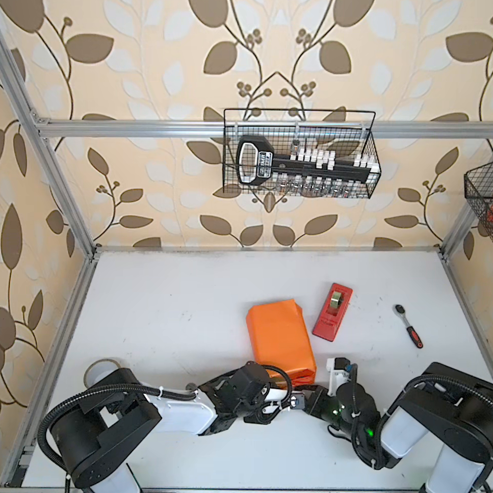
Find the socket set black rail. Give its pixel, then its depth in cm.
(308, 171), 85.5 cm
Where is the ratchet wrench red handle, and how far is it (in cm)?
(399, 309), 106.0 cm
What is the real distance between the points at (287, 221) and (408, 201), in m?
0.363
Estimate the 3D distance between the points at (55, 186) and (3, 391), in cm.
55.6
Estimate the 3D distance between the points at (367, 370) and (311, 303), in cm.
23.8
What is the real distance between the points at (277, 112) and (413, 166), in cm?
41.1
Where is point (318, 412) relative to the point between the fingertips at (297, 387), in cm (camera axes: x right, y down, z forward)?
3.3, 3.1, -9.4
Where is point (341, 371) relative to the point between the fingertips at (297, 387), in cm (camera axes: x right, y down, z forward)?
8.6, -5.7, -8.1
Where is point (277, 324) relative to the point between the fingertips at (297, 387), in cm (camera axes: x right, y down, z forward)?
-4.4, -14.8, 5.7
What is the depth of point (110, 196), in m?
1.109
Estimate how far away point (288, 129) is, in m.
0.915
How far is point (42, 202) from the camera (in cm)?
104.6
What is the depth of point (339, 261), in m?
1.212
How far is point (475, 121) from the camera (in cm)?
92.8
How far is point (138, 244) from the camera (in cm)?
125.8
